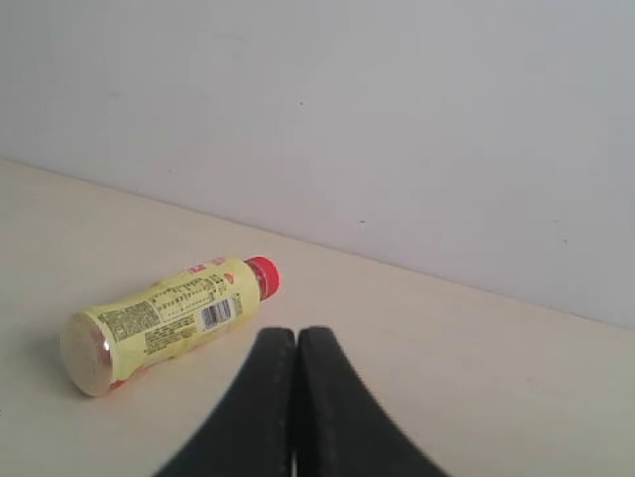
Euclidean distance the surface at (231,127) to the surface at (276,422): 66.5 cm.
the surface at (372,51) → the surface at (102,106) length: 33.4 cm.
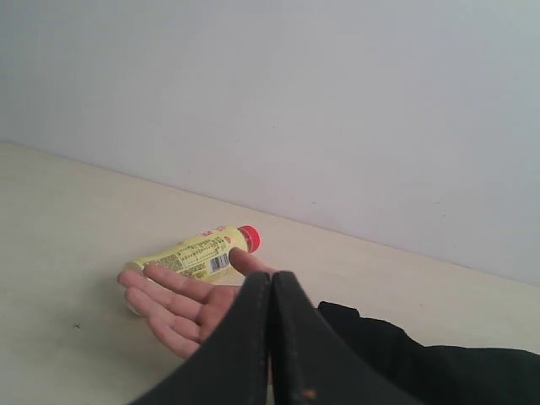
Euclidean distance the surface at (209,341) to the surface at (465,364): 28.9 cm.
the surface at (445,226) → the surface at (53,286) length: 57.7 cm.
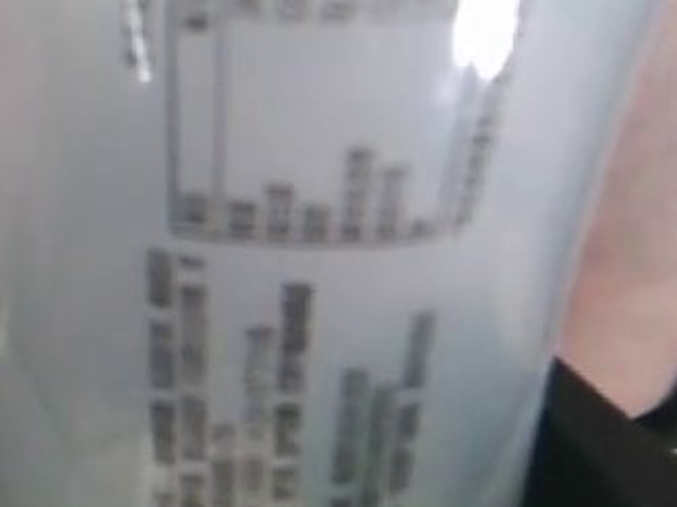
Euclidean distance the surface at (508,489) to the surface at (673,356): 6.2 cm.
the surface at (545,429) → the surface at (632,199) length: 4.5 cm.
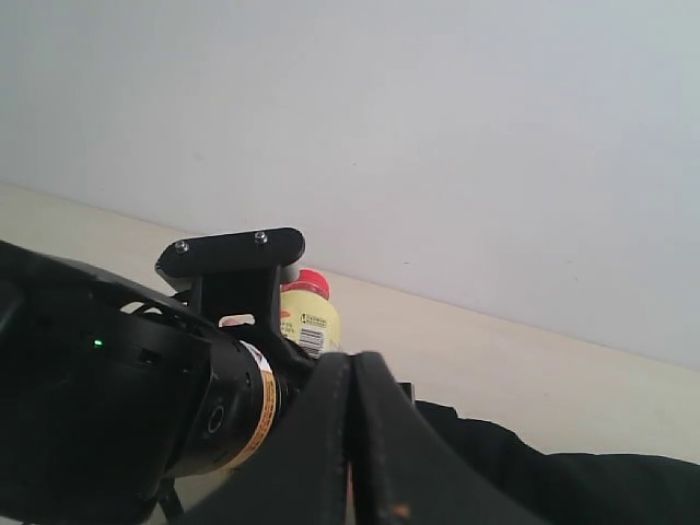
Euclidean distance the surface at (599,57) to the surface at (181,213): 58.8 cm.
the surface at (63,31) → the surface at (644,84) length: 73.7 cm.
